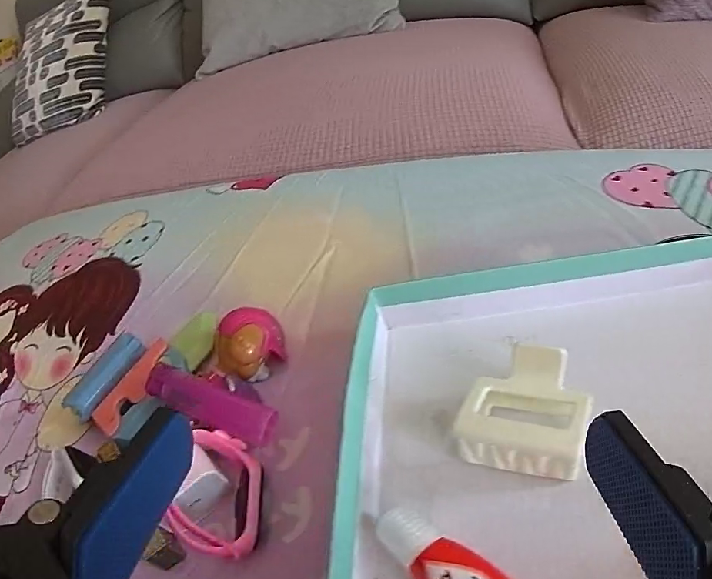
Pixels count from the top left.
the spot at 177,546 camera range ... 0.19 m
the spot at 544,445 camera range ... 0.16 m
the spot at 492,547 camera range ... 0.16 m
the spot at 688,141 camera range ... 0.35 m
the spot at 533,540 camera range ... 0.16 m
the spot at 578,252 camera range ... 0.26 m
